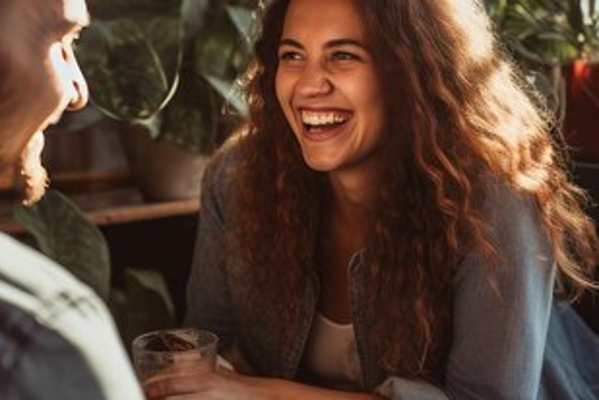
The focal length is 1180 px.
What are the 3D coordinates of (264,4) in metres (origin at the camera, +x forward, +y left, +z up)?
(2.23, 0.07, 0.37)

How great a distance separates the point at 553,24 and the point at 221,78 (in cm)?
78

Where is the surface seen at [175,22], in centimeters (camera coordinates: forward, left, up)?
(260, 27, 39)

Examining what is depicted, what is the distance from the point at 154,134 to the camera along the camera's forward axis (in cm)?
270

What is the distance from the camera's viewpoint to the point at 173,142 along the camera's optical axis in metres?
2.78

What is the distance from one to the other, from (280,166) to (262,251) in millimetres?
182

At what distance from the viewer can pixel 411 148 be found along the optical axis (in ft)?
6.57

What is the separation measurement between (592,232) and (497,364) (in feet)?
1.52

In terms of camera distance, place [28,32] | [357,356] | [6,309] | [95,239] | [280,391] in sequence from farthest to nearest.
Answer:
[95,239]
[357,356]
[280,391]
[28,32]
[6,309]

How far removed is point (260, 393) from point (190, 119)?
124cm

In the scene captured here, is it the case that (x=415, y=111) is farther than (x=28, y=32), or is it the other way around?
(x=415, y=111)

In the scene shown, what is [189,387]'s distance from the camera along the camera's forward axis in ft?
4.80

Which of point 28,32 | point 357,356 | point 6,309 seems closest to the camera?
point 6,309

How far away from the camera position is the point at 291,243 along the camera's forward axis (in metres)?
2.03

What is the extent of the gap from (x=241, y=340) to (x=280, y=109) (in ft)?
1.41

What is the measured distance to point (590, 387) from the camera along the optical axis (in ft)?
7.12

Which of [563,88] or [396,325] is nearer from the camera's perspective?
[396,325]

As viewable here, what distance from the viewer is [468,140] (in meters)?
1.99

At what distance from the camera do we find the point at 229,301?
2.12m

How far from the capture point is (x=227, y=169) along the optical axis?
2209 millimetres

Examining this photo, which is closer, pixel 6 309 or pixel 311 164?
pixel 6 309

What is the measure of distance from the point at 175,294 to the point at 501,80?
1.46 metres

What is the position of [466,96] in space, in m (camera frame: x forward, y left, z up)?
(2.05, -0.29, 0.18)
